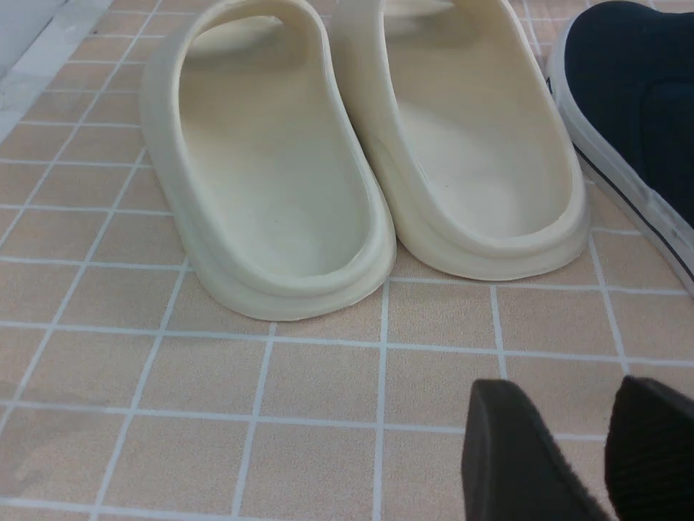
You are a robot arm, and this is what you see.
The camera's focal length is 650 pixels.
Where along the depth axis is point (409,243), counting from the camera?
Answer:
approx. 30.4 centimeters
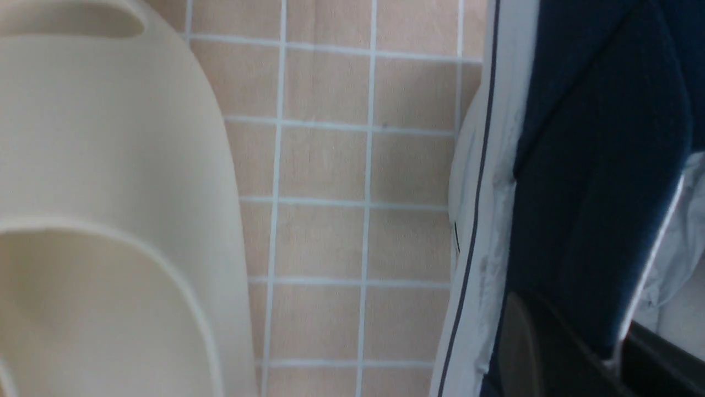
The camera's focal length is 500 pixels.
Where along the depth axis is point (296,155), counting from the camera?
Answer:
approx. 26.6 centimeters
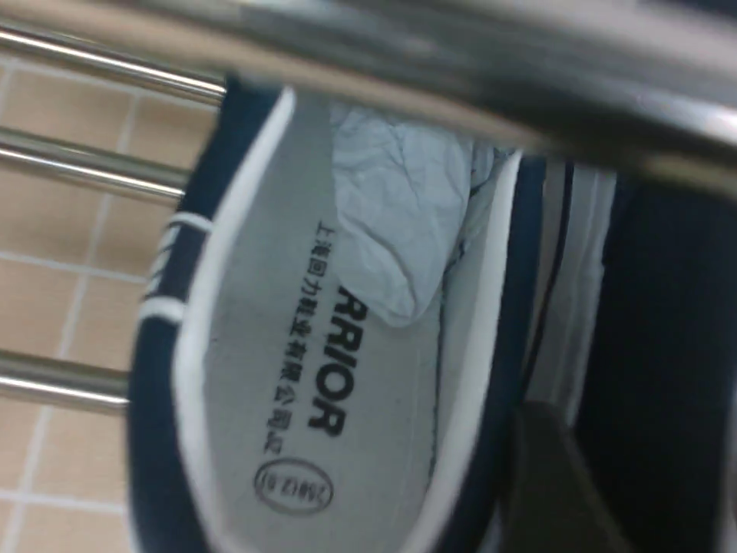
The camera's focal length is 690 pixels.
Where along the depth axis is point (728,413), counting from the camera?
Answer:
approx. 11.3 centimeters
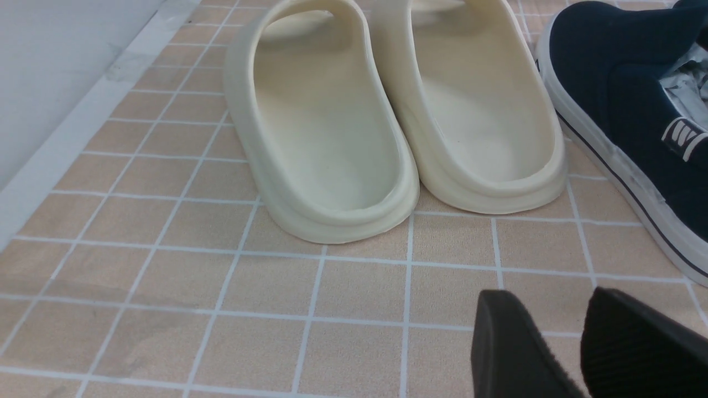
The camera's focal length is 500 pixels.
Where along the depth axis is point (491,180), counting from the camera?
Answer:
approx. 28.9 centimeters
